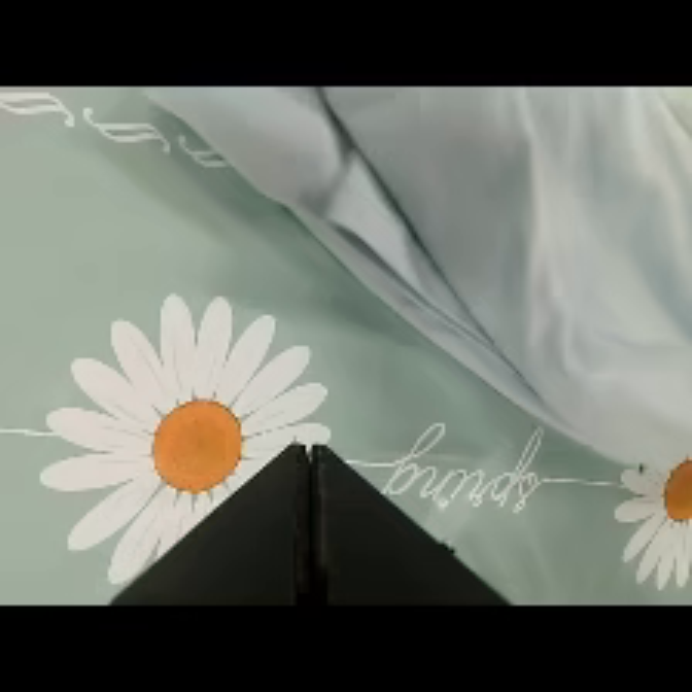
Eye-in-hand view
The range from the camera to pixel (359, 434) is 33 cm.
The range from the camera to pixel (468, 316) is 35 cm.
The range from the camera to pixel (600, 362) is 39 cm.
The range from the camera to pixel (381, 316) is 33 cm.
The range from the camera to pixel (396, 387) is 34 cm.
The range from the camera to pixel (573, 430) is 39 cm.
